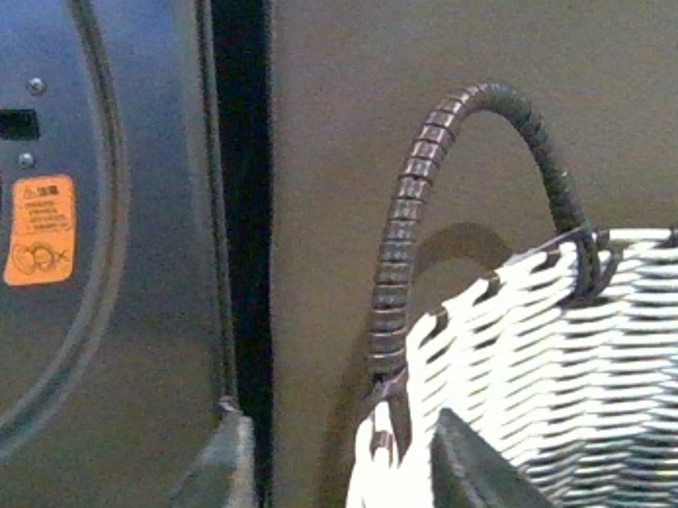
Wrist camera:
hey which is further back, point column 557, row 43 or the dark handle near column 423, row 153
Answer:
point column 557, row 43
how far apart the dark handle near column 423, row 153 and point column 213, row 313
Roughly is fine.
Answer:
0.18 m
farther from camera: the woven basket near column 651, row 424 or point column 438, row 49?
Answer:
the woven basket near column 651, row 424
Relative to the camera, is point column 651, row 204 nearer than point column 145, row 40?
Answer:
no
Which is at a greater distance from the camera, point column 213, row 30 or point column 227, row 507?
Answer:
point column 213, row 30
